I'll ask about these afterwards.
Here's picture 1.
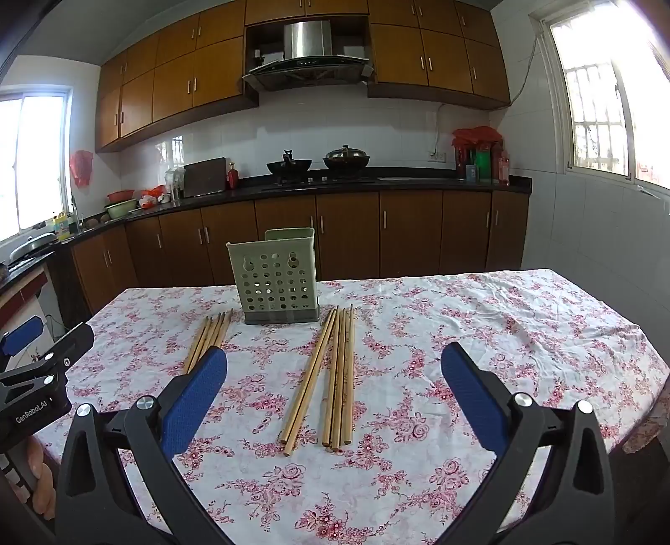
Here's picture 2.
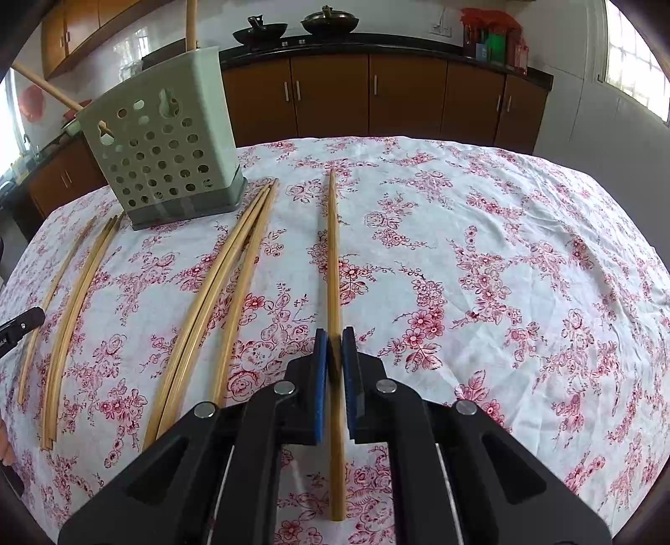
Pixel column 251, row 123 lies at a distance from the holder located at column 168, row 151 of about 4.0 feet.
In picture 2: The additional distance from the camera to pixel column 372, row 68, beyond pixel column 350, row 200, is 2.4 feet.
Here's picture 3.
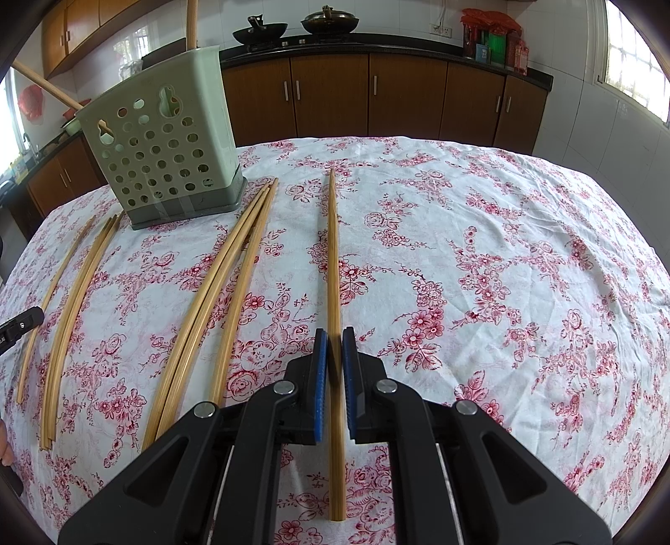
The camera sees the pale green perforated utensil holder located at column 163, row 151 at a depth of 0.5 feet.
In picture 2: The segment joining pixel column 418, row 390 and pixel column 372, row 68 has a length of 4.3 feet.
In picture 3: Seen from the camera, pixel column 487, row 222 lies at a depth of 0.6 feet.
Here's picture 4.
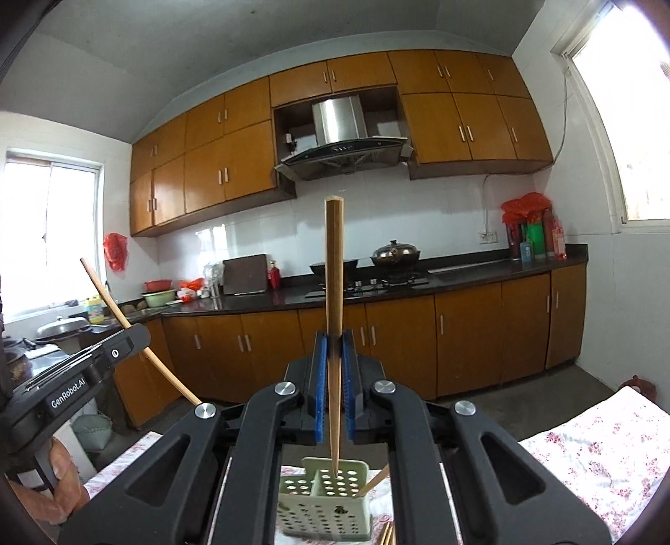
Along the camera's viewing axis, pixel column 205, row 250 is 6.9 feet out.
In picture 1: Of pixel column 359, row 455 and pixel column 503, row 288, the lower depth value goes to pixel column 359, row 455.
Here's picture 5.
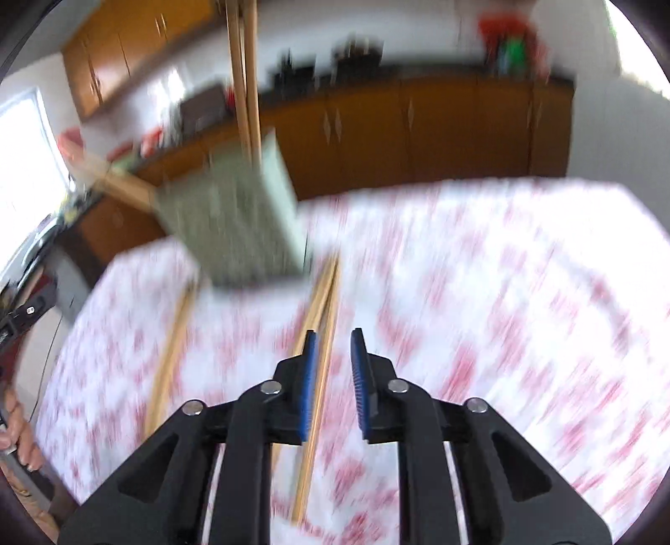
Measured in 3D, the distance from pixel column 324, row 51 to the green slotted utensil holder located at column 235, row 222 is 5.6 feet.
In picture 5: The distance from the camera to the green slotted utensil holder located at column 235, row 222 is 0.7 feet.
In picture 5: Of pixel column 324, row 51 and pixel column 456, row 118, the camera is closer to pixel column 456, row 118.
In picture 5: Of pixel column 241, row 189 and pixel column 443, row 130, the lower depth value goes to pixel column 241, row 189.
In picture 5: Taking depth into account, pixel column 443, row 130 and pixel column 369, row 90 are 1.4 feet apart.
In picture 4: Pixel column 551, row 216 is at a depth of 4.4 feet.
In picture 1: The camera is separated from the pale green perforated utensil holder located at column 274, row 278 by 1.2 feet.
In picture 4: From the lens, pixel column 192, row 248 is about 7.0 feet away.
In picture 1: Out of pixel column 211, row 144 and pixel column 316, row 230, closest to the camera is pixel column 316, row 230.
